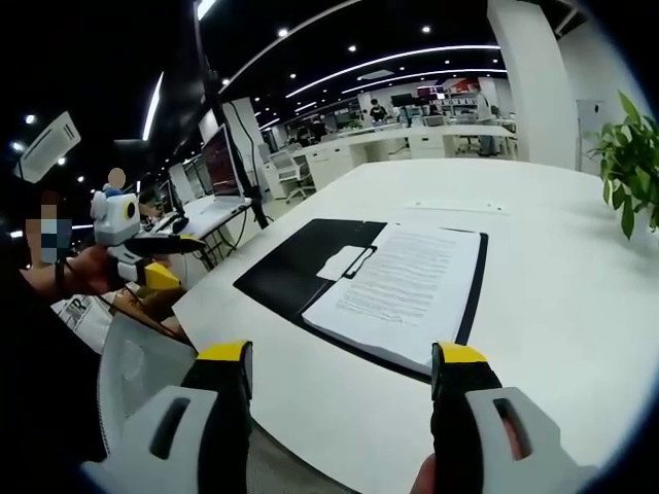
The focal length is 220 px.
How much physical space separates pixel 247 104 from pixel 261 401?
17.693ft

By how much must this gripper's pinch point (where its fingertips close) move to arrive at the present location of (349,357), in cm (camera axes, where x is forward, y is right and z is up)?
(12.9, 1.1, -7.3)

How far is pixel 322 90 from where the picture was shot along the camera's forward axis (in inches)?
180.42

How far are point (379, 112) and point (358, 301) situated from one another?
18.277 feet

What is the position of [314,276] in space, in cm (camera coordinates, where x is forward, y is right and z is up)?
(42.2, -4.5, -4.7)

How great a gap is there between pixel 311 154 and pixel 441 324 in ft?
9.864

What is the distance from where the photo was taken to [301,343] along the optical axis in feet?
0.963

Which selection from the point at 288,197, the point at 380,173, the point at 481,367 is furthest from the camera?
the point at 288,197

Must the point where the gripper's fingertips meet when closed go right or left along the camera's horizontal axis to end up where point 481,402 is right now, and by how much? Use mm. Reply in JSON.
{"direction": "right", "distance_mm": 54}

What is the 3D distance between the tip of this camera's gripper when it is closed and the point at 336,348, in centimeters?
16.1

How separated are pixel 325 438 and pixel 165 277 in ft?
0.823

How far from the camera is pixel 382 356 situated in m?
0.239

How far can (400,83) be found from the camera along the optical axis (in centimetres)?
459.8

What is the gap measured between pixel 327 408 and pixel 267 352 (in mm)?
133

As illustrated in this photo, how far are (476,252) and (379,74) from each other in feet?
20.875

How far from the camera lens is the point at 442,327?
0.777ft

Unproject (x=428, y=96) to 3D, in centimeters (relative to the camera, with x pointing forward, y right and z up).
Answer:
(365.0, 204.1, 349.8)

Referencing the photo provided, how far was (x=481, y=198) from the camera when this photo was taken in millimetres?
499

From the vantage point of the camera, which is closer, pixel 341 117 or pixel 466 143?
pixel 466 143

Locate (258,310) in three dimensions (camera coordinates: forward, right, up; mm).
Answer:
(379, -147, -109)

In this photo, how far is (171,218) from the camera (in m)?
1.095

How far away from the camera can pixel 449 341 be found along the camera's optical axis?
0.218 m

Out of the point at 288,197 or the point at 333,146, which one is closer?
the point at 333,146

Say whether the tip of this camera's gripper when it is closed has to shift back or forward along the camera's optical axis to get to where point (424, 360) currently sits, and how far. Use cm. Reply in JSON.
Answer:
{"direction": "forward", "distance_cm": 8.2}

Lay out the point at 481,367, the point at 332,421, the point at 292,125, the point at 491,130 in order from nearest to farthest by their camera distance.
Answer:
the point at 481,367 < the point at 332,421 < the point at 491,130 < the point at 292,125

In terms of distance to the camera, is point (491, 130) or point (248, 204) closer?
point (248, 204)

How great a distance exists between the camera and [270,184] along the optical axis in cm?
358.3
